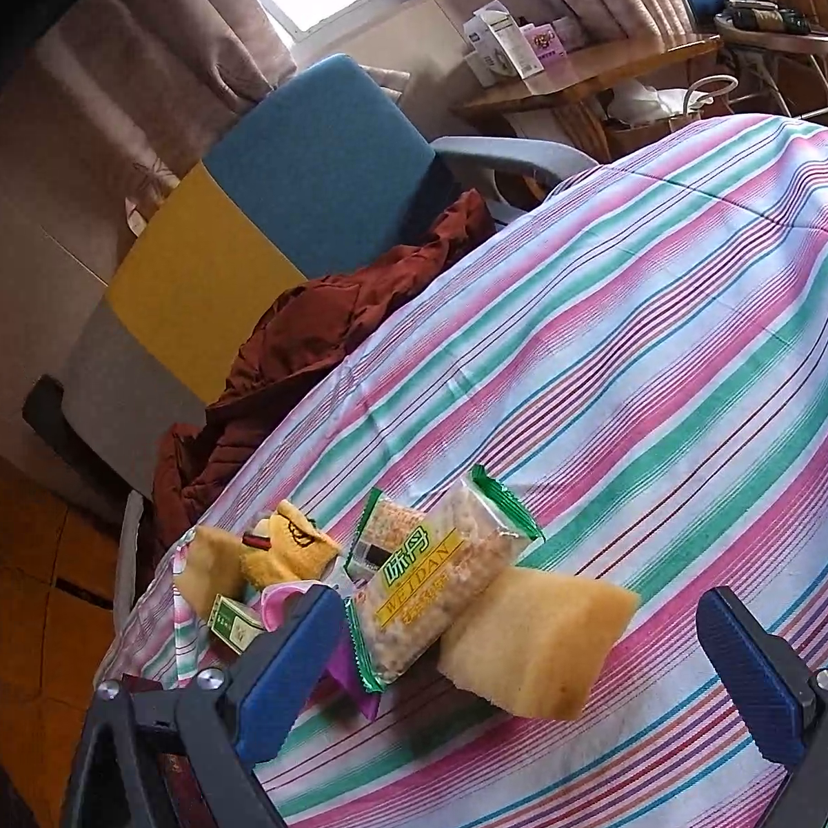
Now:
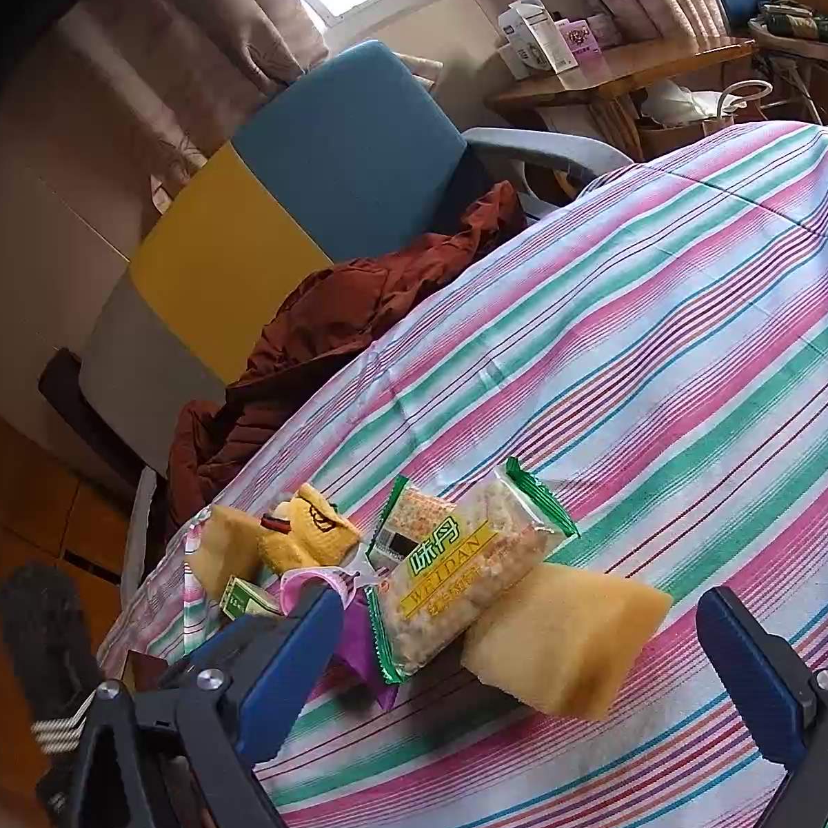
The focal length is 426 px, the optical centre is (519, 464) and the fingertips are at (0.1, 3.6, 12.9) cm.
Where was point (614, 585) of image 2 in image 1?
[580, 586]
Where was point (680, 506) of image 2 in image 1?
[647, 504]
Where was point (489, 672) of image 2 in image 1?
[463, 677]
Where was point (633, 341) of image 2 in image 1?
[597, 343]
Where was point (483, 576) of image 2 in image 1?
[452, 583]
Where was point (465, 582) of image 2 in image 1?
[435, 590]
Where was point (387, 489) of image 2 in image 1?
[362, 502]
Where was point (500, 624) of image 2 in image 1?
[472, 630]
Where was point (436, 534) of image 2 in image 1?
[407, 544]
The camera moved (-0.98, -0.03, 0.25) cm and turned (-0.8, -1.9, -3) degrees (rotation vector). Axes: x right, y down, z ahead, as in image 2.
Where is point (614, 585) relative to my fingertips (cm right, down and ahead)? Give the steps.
In image 1: (580, 586)
Lens distortion: too large to triangulate
Depth by eye ≈ 14.6 cm
Right of the camera ≈ 3.4 cm
Down from the camera ≈ 4.4 cm
From the fingertips = (right, down, depth) - fingertips = (3.4, 4.4, 14.6) - (0.1, 3.6, 12.9) = (3.3, 0.8, 1.7) cm
Between the fingers? maybe
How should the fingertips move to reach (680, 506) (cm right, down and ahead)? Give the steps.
In image 1: (647, 504)
Lens distortion: too large to triangulate
Depth by eye ≈ 18.8 cm
Right of the camera ≈ 7.5 cm
Down from the camera ≈ 2.0 cm
From the fingertips = (right, down, depth) - fingertips = (7.5, 2.0, 18.8) - (0.1, 3.6, 12.9) = (7.4, -1.6, 5.9) cm
Between the fingers? no
